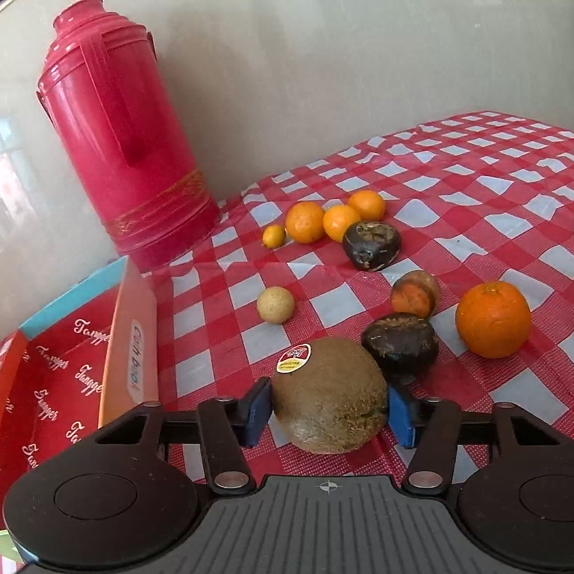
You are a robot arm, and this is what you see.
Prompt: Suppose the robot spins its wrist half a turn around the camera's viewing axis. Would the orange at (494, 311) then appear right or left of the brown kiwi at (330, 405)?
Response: left

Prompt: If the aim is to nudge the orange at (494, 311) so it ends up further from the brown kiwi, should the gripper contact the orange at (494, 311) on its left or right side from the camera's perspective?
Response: left

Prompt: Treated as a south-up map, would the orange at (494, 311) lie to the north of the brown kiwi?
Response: no

